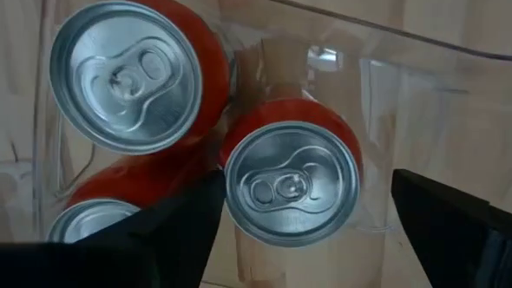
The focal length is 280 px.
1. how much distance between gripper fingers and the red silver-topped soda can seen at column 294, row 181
That's about 0.5 centimeters.
